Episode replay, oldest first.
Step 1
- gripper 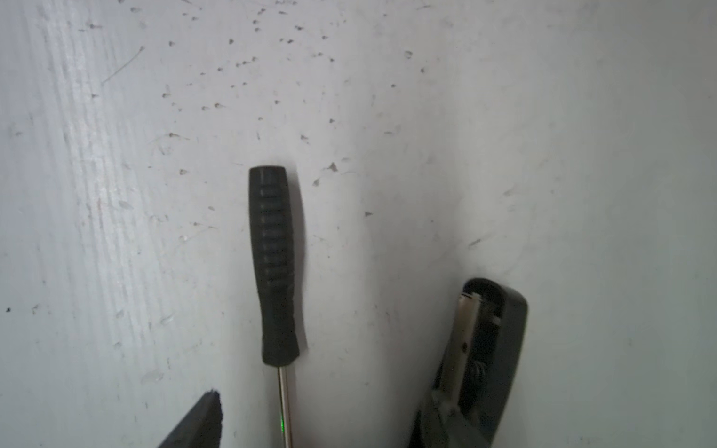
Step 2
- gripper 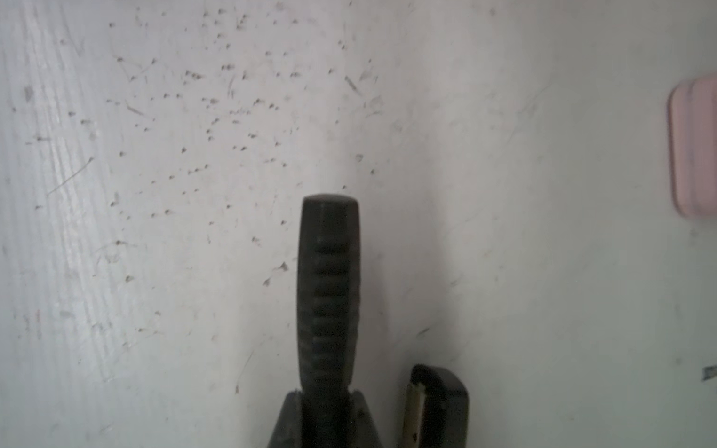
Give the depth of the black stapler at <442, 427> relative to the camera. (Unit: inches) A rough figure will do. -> About 6 inches
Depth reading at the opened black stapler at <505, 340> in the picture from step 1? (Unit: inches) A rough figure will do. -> About 5 inches
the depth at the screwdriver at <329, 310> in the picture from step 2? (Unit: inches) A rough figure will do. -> About 3 inches
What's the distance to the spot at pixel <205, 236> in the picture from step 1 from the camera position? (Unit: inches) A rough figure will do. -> About 5 inches
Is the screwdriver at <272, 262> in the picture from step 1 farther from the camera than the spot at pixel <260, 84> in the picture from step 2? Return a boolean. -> False
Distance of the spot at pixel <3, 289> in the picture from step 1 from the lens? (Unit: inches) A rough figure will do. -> About 4 inches
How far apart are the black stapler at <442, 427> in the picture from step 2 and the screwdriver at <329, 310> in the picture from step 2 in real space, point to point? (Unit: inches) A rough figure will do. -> About 4 inches
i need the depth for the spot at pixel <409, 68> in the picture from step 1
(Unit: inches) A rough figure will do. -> About 6 inches
